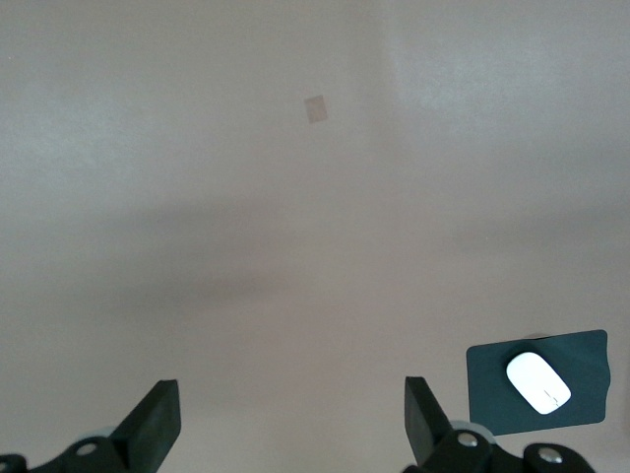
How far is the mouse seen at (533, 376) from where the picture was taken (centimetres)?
54.1 centimetres
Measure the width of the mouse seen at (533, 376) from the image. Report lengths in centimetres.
5.9 centimetres
